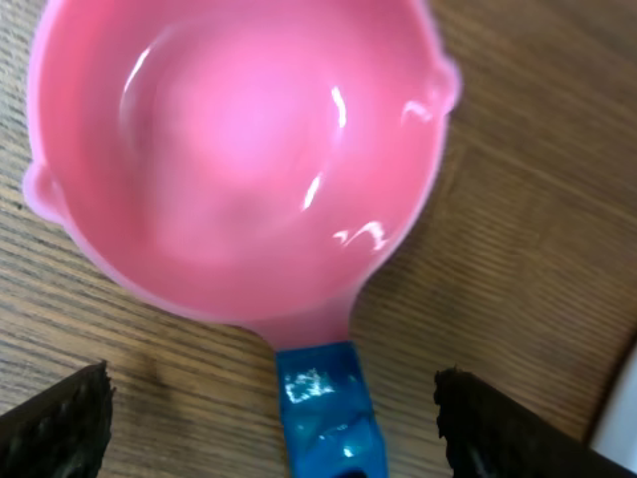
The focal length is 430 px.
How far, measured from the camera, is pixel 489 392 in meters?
0.085

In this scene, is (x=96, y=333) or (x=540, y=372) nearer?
(x=96, y=333)

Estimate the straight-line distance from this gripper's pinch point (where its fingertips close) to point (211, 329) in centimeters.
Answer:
2.8

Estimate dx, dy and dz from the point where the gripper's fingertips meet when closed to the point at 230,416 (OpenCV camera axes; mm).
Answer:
(-16, 14, 21)

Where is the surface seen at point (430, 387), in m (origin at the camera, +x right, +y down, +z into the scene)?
(0.034, 0.045, 0.133)

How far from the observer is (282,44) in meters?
0.099

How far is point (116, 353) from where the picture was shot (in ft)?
0.346

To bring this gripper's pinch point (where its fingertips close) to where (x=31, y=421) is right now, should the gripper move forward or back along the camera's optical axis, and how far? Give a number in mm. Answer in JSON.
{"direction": "back", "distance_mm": 30}

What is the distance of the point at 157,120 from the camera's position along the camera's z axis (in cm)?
9.6

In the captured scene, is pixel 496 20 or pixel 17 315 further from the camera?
pixel 496 20

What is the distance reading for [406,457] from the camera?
13.3 centimetres

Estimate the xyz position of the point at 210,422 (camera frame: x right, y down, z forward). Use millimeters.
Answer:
(-29, 50, 114)

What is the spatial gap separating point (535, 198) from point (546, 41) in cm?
4.7

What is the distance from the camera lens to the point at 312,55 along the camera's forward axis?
0.100 meters

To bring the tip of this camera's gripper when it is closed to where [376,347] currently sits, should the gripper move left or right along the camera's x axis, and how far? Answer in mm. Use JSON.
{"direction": "right", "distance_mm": 25}

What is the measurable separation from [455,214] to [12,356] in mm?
124

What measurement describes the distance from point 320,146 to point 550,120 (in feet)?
0.257

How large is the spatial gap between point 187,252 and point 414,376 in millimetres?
78

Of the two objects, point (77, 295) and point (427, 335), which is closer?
point (77, 295)

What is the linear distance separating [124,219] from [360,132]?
0.057m

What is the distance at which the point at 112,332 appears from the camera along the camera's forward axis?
0.105 metres

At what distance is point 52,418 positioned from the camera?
7.0 centimetres

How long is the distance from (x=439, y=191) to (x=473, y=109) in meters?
0.026

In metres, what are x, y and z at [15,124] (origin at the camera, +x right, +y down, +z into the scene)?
(-0.071, -0.027, 0.095)

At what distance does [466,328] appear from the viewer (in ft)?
0.442
